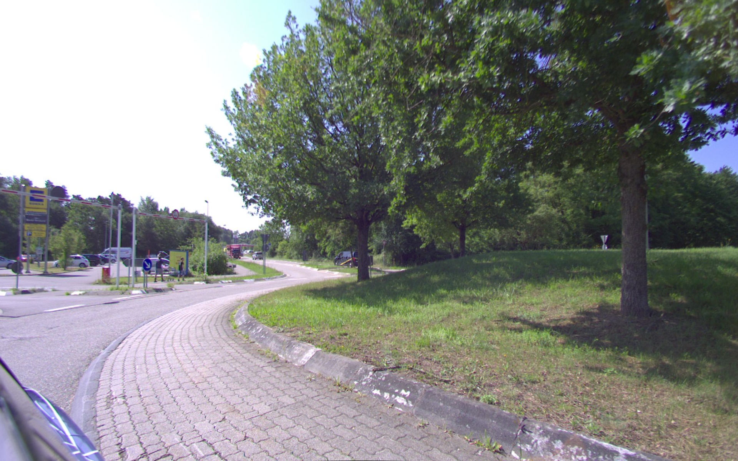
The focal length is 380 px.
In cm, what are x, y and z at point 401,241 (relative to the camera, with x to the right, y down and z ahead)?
(425, 135, 4228)

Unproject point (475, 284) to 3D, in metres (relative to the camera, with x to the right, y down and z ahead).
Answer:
(2.56, 1.23, 8.73)

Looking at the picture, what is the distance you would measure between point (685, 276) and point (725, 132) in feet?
11.5

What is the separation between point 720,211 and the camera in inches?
1997

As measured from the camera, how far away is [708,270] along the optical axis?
709 cm

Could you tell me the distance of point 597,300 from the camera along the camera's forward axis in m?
6.19

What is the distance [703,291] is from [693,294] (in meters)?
0.22

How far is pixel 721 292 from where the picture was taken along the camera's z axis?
5922 mm

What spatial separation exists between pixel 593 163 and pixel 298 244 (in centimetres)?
6607

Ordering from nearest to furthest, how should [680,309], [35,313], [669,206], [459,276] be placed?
[680,309]
[459,276]
[35,313]
[669,206]

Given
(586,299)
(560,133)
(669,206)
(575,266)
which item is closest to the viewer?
(586,299)

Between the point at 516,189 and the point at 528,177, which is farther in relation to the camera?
the point at 516,189

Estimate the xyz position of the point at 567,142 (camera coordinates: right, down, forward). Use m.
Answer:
(3.56, -1.47, 6.68)

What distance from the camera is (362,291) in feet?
35.5

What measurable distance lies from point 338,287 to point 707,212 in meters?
61.2

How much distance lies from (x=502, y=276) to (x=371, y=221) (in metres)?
5.78

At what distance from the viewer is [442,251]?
41.6m

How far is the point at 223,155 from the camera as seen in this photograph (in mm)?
12910

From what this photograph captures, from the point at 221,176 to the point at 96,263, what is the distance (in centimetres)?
5046

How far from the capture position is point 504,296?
723cm

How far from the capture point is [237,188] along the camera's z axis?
42.5ft

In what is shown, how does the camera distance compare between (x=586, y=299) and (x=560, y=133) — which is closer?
(x=586, y=299)

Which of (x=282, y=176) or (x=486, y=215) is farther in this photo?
(x=486, y=215)
